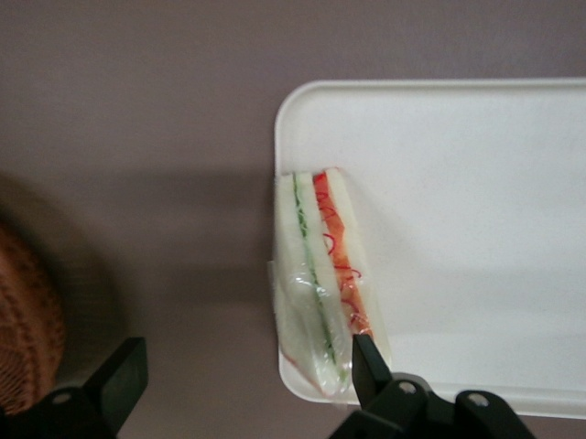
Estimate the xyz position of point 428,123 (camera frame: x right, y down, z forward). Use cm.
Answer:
(9.7, -7.3, 25.7)

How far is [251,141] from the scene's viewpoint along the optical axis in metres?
0.274

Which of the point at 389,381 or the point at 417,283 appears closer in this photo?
the point at 389,381

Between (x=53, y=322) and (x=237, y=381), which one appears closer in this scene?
(x=53, y=322)

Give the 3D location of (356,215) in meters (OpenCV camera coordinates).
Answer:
(0.048, -0.007, 0.279)

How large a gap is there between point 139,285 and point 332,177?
19.6 centimetres

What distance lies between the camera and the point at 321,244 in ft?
0.749

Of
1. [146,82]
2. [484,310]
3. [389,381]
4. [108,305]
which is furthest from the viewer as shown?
[108,305]

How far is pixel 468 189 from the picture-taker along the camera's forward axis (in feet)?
0.875

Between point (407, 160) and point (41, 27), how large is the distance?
0.959ft

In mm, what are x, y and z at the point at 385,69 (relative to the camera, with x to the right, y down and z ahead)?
(64, -111, 251)

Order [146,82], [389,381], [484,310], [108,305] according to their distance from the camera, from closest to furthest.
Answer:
[389,381] → [146,82] → [484,310] → [108,305]

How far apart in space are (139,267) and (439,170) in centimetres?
26.1

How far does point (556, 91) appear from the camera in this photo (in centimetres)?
24.5

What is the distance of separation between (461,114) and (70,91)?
0.976 feet

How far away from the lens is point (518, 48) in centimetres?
24.1

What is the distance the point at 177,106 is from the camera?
0.272m

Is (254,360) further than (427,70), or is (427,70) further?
(254,360)

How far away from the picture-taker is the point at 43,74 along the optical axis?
0.902 feet

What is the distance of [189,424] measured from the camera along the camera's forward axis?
1.156 feet

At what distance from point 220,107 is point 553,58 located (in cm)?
23.6

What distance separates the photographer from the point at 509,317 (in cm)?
29.0

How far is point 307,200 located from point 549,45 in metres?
0.194
